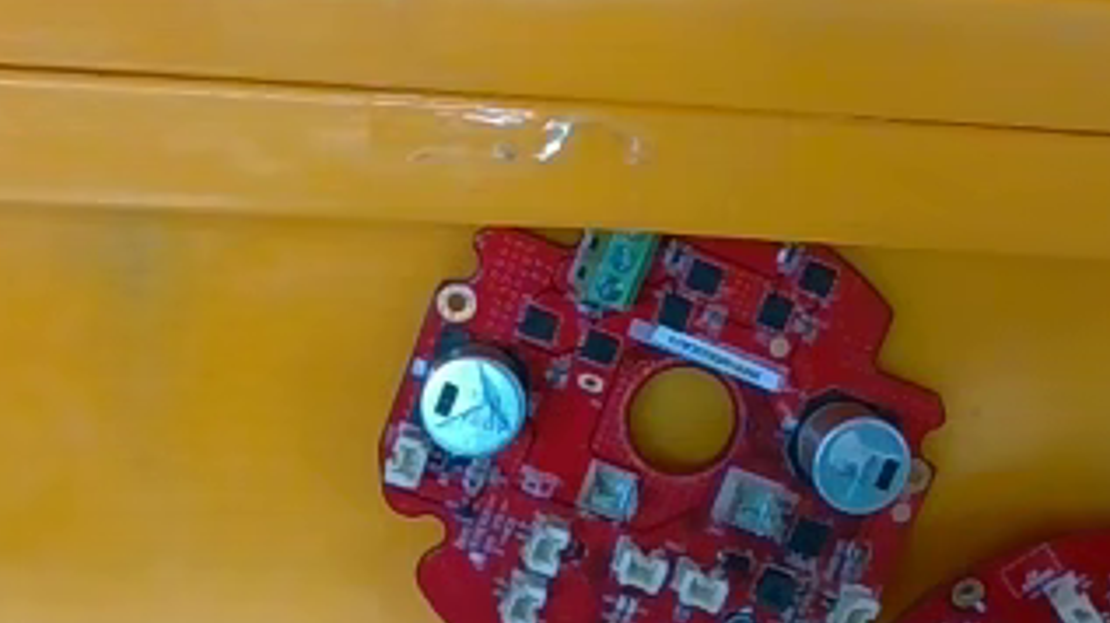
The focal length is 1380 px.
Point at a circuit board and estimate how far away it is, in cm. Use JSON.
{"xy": [512, 414], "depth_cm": 21.9}
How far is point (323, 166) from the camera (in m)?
0.158
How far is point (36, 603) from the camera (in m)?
0.242
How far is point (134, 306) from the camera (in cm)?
22.4
